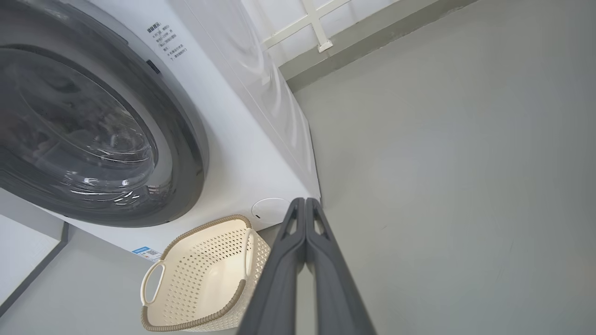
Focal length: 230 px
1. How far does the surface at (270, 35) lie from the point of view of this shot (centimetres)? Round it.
~98 centimetres
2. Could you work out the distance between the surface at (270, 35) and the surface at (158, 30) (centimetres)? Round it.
~81 centimetres
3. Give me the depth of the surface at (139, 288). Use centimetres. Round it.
~70 centimetres
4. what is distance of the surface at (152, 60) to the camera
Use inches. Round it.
~11 inches
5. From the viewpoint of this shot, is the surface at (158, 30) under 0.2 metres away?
No
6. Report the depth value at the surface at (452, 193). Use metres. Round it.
~0.42 metres
